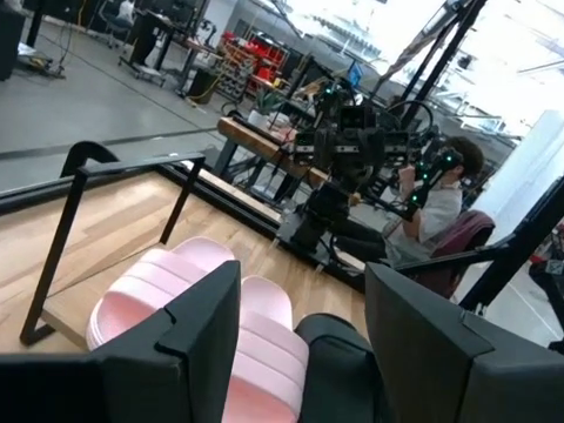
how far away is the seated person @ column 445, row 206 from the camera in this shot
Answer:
The seated person @ column 445, row 206 sits about 218.3 cm away.
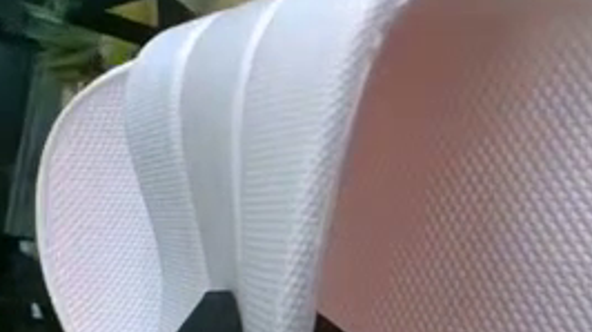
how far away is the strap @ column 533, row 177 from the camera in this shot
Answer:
The strap @ column 533, row 177 sits about 13.7 cm away.
